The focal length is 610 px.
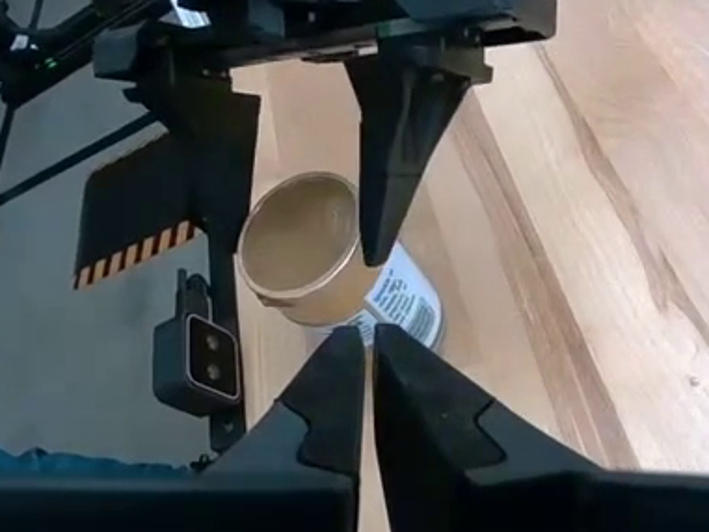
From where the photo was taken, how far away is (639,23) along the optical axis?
0.35 m

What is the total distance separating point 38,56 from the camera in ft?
2.06

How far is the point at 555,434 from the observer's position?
10.81 inches

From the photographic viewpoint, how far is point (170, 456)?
4.444 ft

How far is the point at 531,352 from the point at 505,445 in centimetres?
24.0

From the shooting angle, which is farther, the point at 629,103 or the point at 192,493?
the point at 629,103

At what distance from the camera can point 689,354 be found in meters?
0.27

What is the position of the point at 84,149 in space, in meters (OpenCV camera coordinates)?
(-1.009, -0.434, 2.158)

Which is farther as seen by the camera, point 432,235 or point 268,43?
point 432,235

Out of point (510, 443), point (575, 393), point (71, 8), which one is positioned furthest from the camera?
point (71, 8)

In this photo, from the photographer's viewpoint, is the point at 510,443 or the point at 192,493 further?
the point at 510,443

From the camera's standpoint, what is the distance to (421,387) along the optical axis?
0.258 feet

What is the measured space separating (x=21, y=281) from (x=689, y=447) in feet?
6.89

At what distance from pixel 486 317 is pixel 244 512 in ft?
0.94

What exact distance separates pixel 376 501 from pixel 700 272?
0.18 m

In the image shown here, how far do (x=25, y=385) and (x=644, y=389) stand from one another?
1.80 m

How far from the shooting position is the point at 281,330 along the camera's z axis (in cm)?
36.2

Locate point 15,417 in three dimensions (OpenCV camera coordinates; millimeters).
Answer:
(-958, 429, 1639)

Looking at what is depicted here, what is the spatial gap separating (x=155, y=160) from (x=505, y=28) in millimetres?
1873

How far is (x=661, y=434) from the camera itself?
0.848 feet

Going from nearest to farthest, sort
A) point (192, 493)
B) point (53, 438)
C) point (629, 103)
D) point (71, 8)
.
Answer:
point (192, 493) → point (629, 103) → point (53, 438) → point (71, 8)

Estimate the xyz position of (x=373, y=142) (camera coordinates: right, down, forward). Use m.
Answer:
(0.006, -0.042, 0.203)

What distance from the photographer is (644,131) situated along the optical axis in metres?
0.32
